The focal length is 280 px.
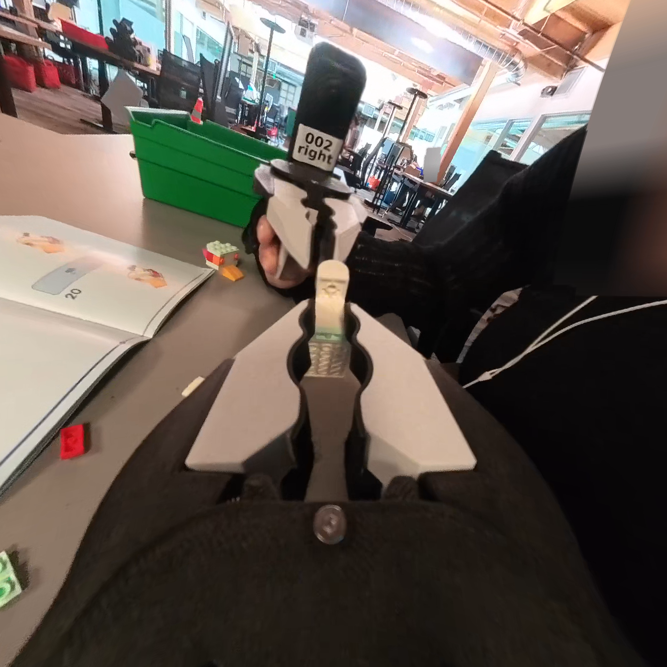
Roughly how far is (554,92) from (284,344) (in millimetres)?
6922

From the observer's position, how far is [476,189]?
0.892 meters

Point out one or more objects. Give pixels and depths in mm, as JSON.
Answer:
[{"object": "small duck-like build", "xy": [222, 258], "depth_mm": 295}, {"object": "open instruction booklet", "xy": [72, 299], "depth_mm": 201}, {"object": "red brick", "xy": [74, 440], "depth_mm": 137}]

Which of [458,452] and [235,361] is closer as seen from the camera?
[458,452]

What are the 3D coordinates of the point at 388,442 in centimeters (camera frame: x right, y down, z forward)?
(1.4, 2.7, 6.9)

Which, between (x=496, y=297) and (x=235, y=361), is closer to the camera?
(x=235, y=361)

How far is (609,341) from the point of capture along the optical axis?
0.625 feet

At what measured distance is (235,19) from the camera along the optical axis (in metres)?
4.972

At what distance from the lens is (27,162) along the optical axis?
0.364 metres

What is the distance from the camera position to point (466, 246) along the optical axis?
14.17 inches

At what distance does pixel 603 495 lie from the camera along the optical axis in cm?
16.4

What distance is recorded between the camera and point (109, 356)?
0.170 m

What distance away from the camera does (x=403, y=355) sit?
0.320ft

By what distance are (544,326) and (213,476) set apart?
0.273m

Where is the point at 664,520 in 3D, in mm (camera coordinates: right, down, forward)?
(165, 93, 139)

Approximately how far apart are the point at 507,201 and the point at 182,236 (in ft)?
1.276

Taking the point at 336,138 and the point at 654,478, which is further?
the point at 336,138

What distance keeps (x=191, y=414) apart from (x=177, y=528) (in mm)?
29
